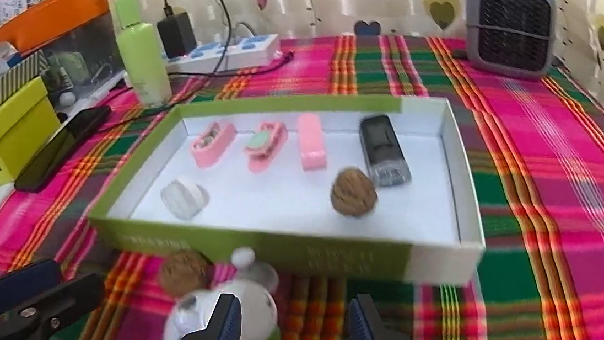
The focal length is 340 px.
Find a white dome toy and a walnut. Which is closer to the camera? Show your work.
White dome toy: at (256, 317), depth ~ 13.9 cm
Walnut: at (353, 190), depth ~ 19.4 cm
Comparison: 13.9 < 19.4
Answer: white dome toy
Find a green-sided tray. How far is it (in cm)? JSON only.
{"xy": [464, 179], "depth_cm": 18.3}
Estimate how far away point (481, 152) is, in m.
0.24
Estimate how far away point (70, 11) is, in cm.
40.6
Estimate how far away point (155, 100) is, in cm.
38.7
